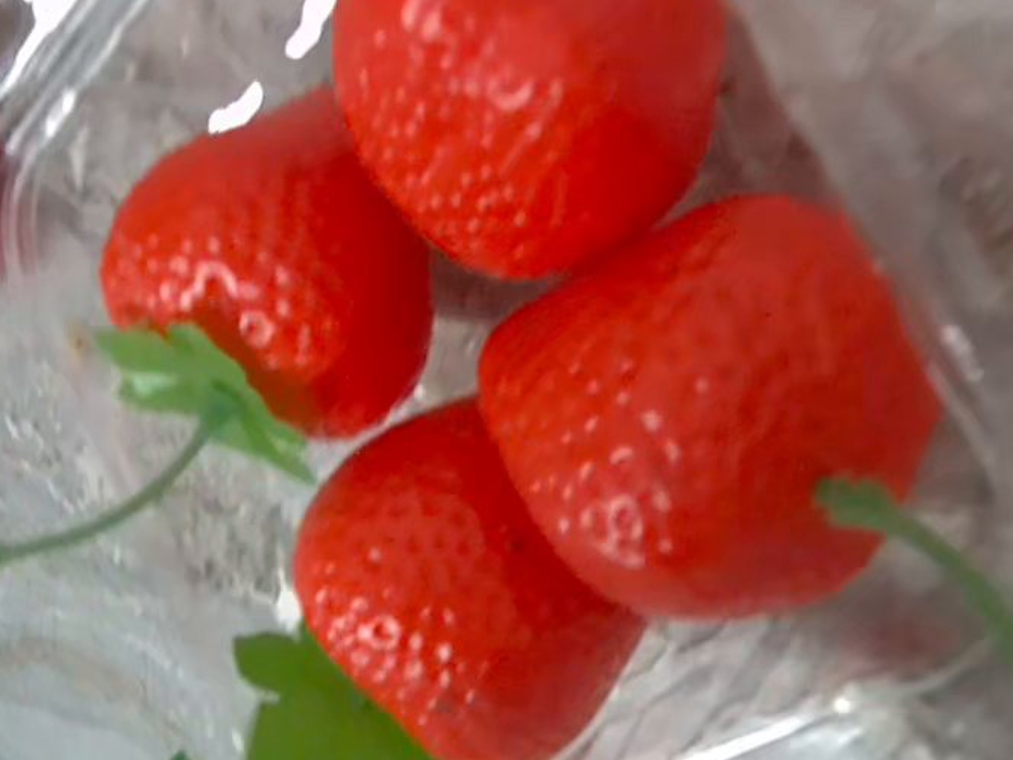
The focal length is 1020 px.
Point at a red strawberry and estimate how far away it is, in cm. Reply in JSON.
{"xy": [257, 246], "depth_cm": 11.0}
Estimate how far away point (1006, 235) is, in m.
0.101
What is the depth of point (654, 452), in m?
0.089
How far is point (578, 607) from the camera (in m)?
0.107
